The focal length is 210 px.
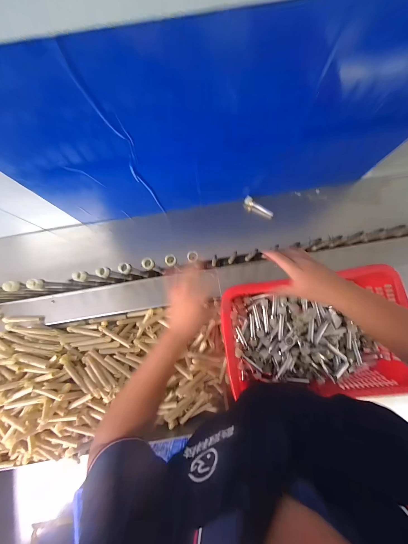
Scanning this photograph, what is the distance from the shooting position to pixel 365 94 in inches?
24.04

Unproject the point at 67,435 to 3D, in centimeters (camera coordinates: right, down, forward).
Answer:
(-36.4, 43.5, 56.0)

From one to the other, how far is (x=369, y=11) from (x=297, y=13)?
171 millimetres

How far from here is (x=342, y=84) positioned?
2.044ft

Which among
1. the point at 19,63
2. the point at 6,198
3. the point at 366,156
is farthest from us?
the point at 6,198

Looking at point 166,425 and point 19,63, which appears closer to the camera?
point 19,63

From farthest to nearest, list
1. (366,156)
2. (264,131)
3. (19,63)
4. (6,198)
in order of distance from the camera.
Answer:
(6,198) > (264,131) > (366,156) > (19,63)

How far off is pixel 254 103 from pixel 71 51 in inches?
21.25

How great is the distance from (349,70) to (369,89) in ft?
0.257

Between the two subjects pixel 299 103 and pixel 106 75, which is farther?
pixel 299 103

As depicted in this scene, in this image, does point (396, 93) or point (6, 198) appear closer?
point (396, 93)

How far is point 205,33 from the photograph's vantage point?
1.937 ft

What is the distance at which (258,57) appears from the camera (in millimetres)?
638

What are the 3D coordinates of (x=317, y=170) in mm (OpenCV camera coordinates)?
(420, -375, 777)

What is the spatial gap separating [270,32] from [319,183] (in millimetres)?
465

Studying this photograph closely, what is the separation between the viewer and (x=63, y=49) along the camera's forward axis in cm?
45.9

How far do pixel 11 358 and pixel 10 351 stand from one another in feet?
0.091

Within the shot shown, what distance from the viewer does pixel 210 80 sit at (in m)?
0.675

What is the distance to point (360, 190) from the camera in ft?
2.213

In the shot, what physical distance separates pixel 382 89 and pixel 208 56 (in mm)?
506

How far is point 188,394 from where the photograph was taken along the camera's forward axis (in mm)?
637

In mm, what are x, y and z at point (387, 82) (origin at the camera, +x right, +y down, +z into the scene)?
(502, -520, 575)

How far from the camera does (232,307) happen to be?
69.5cm
